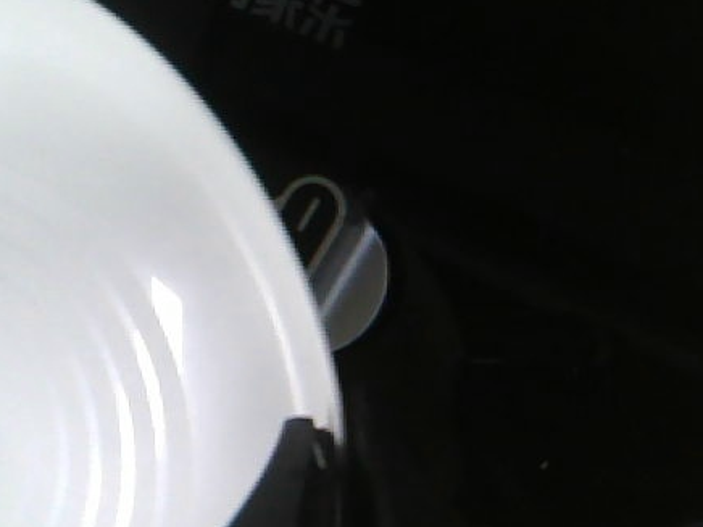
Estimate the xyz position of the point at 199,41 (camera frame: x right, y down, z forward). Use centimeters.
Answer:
(-4.5, -6.5, 23.1)

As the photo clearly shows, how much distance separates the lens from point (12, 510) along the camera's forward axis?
5.35 inches

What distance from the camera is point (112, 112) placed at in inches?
5.14

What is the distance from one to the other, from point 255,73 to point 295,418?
5.61 inches

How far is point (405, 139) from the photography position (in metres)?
0.214

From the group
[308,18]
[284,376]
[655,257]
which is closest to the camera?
[284,376]

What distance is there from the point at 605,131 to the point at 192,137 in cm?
12.0

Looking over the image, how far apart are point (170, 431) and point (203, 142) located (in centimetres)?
4.8

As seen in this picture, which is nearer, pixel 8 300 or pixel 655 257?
pixel 8 300

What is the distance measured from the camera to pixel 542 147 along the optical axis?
207mm

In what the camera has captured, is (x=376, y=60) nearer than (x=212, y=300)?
No

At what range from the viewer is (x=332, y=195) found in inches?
7.05

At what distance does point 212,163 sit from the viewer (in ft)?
0.411

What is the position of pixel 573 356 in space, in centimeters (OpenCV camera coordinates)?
(5.5, 2.3, 20.1)

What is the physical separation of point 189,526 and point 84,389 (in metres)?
0.029

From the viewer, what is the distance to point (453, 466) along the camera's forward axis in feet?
0.669

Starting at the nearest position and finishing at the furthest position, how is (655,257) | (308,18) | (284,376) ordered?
(284,376) → (655,257) → (308,18)

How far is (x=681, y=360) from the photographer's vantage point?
19.5 centimetres

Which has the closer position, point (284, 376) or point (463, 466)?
point (284, 376)

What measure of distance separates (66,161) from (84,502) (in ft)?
0.190

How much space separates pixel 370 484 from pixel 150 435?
0.197 ft

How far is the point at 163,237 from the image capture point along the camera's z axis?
0.429 ft

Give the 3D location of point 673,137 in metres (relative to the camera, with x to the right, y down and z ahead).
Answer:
(0.080, -0.031, 0.201)
